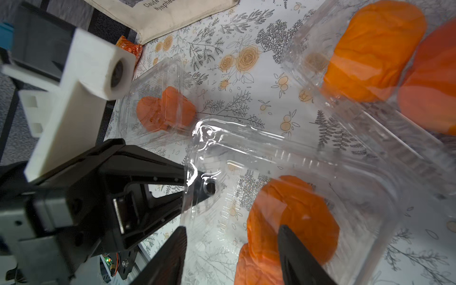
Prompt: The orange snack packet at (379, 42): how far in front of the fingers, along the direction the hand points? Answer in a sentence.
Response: It's 3.1 inches.

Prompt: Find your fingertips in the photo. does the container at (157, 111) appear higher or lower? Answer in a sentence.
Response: In the photo, the container at (157, 111) appears higher than the fingertips.

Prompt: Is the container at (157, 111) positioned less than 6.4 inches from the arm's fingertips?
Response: No.

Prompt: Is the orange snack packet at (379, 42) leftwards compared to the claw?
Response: No.

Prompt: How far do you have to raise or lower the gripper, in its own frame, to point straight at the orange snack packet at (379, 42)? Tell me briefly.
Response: Just 3.9 inches up.

